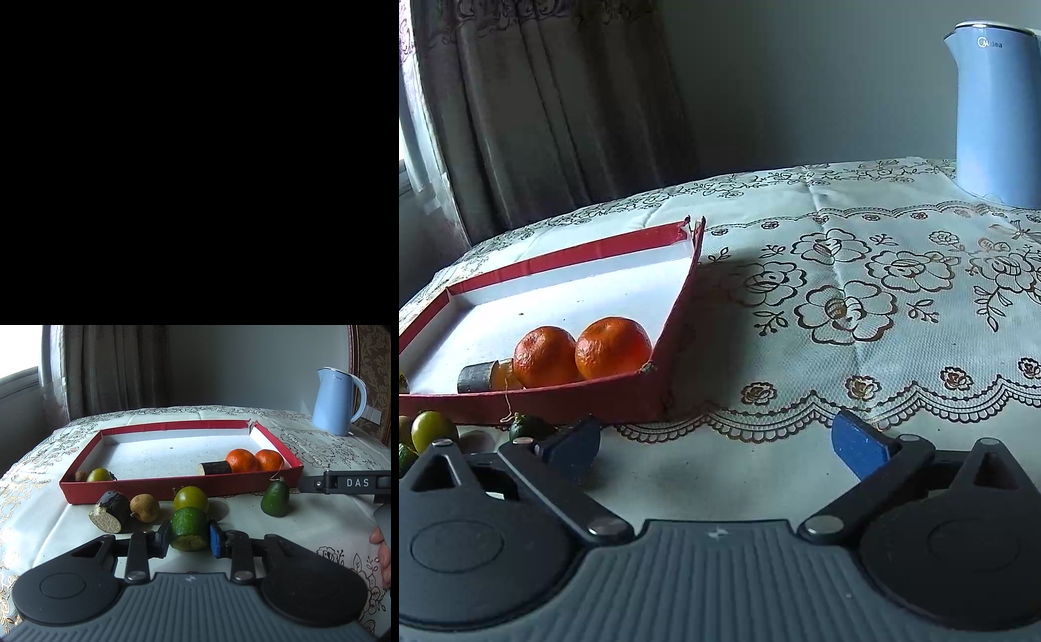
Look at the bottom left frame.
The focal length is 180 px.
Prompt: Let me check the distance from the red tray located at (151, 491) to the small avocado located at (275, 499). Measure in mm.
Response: 130 mm

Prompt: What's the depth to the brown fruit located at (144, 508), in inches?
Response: 6.5 in

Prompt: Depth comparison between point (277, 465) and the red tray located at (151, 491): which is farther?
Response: Point (277, 465)

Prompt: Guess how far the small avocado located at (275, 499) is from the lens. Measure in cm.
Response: 17.4 cm

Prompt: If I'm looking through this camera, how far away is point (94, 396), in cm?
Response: 63.1 cm

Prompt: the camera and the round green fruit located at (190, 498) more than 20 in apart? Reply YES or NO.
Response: NO

